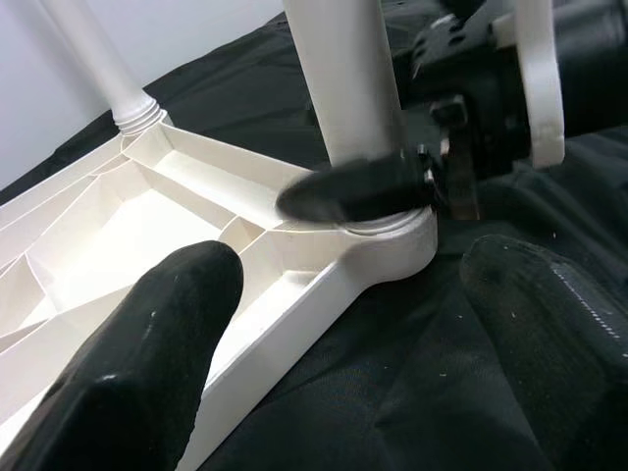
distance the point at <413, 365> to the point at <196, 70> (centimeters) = 54.2
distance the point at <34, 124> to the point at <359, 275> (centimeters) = 49.6
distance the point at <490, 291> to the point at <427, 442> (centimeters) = 10.5
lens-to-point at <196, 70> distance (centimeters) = 58.2
